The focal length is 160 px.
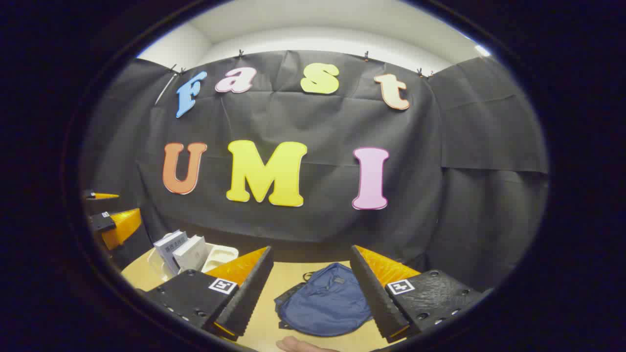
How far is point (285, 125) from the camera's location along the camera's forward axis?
632 millimetres

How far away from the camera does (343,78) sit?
2.019 ft

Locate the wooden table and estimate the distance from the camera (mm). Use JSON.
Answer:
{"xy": [288, 279], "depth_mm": 605}

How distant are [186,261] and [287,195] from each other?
480mm

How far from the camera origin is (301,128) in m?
0.636

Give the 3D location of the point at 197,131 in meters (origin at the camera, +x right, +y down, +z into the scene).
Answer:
(-0.567, -0.342, 0.617)

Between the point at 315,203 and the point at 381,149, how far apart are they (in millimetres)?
394

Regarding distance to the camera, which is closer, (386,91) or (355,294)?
(355,294)

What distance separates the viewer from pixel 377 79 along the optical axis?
1.999 ft

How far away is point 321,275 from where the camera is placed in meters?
0.550

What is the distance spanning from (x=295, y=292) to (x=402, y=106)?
108.2cm

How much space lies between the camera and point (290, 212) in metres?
0.661

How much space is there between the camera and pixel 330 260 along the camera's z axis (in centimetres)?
72.1

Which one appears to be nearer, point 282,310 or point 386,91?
point 282,310

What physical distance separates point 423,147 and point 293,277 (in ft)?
3.146

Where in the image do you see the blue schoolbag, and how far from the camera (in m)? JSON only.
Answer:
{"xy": [326, 303], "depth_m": 0.415}

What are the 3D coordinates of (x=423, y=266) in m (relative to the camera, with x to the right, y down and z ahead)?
(0.690, 0.515, 0.683)

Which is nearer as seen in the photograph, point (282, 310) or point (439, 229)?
point (282, 310)

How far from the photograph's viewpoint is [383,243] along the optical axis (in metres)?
0.694
